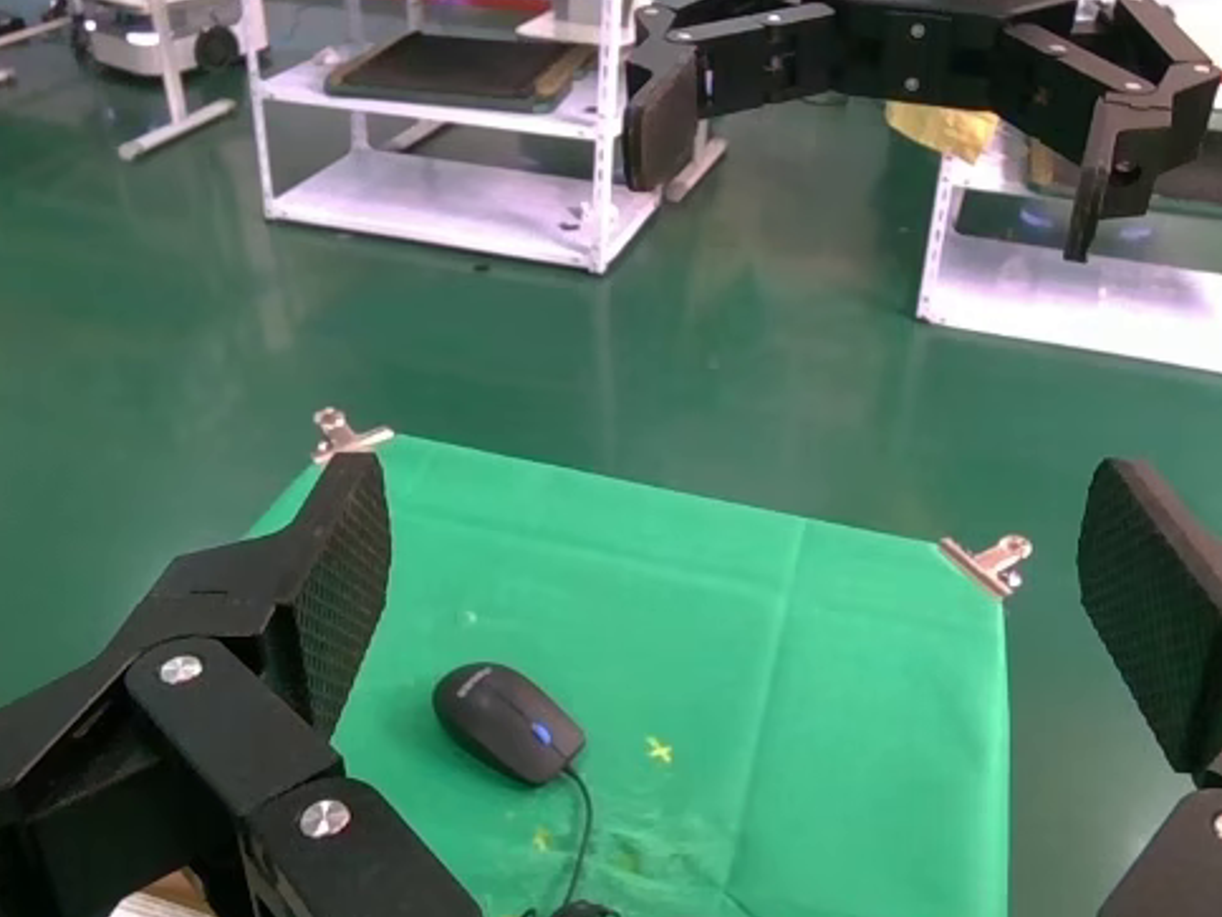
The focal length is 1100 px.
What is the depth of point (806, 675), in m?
0.766
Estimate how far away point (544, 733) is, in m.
0.670
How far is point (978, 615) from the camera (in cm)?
82.5
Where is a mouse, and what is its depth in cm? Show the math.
Location: (498, 713)
Edge pixels: (450, 675), (563, 769)
Size in pixels = √((563 − 450)² + (769 − 675)²) = 147 px
Real size ≈ 9.1 cm
Depth = focal length × real size / size in pixels = 1100 × 9.1 / 147 = 68.1 cm
